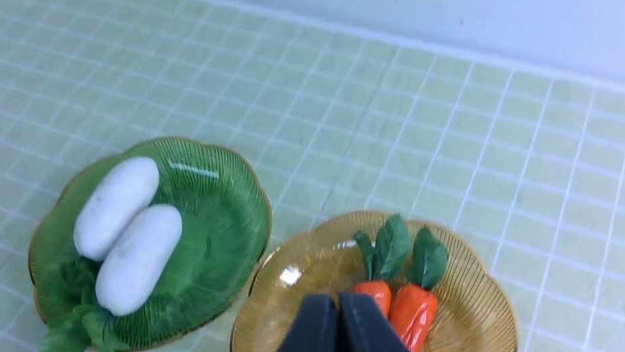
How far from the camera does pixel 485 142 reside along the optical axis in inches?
29.05

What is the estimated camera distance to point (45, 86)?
36.09 inches

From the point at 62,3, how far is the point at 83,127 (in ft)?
1.06

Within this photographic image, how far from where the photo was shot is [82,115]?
864mm

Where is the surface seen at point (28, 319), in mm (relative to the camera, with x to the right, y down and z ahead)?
(-305, 154, 660)

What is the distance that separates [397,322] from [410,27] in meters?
0.40

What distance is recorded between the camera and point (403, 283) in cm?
60.2

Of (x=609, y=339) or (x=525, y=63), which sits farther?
(x=525, y=63)

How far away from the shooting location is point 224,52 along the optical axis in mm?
911

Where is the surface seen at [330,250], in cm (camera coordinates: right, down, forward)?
(1.9, 7.6, 62.0)

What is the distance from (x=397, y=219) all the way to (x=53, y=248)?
36.7cm

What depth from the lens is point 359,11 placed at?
0.81 metres

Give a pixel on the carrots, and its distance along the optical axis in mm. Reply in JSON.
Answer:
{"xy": [411, 322], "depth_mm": 559}

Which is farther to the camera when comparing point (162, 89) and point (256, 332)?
point (162, 89)

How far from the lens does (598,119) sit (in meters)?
0.74

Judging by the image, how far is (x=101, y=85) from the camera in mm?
901

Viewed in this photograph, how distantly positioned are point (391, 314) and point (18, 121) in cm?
61.3

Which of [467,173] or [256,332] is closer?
[256,332]
